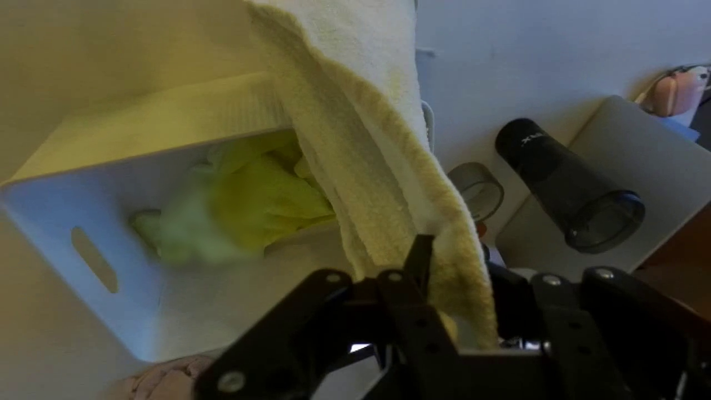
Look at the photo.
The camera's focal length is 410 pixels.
Question: What's the range from the camera to the point at (437, 188)?
[1] 15.3cm
[2] 33.5cm
[3] 22.6cm
[4] 49.7cm
Answer: [1]

Question: From this vantage point, how far off is the point at (251, 122)?
[1] 78.4cm
[2] 36.3cm
Answer: [2]

Question: dist the dark bottle at pixel (566, 183) to the point at (251, 122)?
[1] 52.4cm
[2] 37.2cm
[3] 103.9cm
[4] 73.8cm
Answer: [2]

Question: Tell me how far into the scene the point at (63, 153) sits, measured from the camera.
[1] 36.4cm
[2] 9.2cm
[3] 4.7cm
[4] 18.3cm
Answer: [1]

